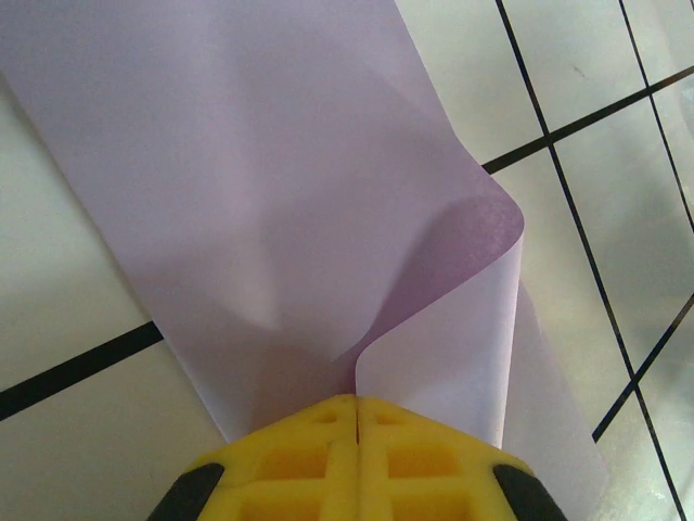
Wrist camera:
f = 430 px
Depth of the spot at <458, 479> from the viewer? The camera is 6.1 cm from the spot at <458, 479>.
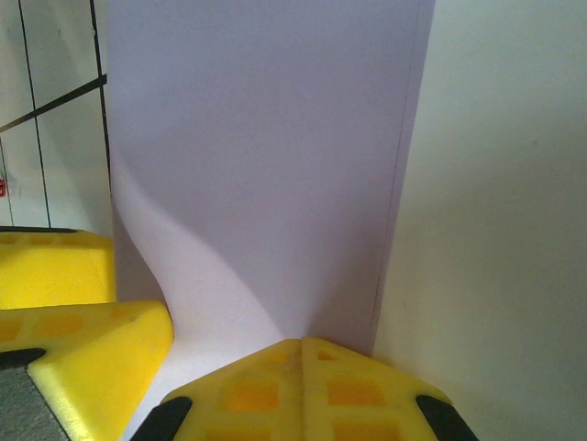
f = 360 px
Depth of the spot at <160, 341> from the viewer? The camera is 11.5 cm from the spot at <160, 341>.
